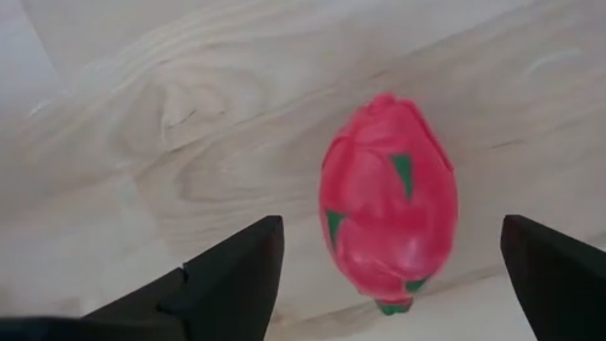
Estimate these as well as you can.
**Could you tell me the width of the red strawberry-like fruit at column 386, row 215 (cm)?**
5.2

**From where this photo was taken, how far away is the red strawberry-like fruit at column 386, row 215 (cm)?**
11.9

